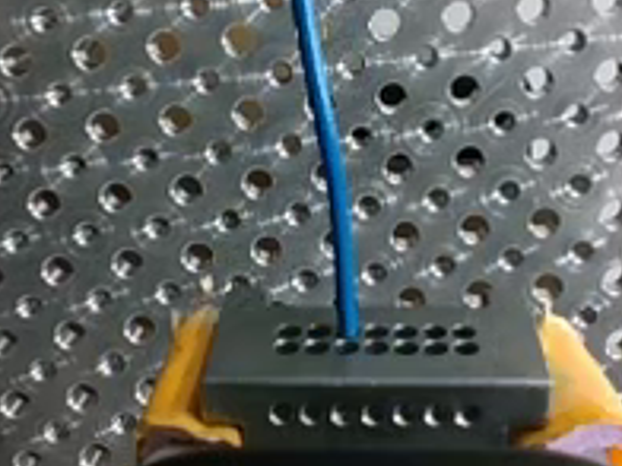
> How far does the surface at (474, 20) lie from the point of view of this shot?
The depth of the surface at (474, 20) is 253 mm.
> Tell me the distance from the viewpoint to the surface at (176, 207).
The camera sees the surface at (176, 207) at a depth of 272 mm.
> From where this photo was taken, how far away is the surface at (293, 49)?
From the viewpoint of this photo, the surface at (293, 49) is 258 mm away.
